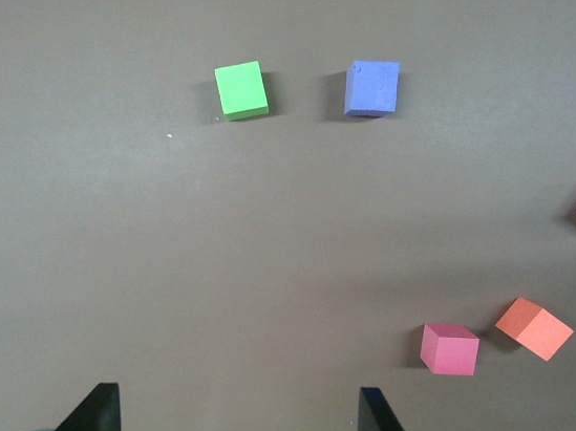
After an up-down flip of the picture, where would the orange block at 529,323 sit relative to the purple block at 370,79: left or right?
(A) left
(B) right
B
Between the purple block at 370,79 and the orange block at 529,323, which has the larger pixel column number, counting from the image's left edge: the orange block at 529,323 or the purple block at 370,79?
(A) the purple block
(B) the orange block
B
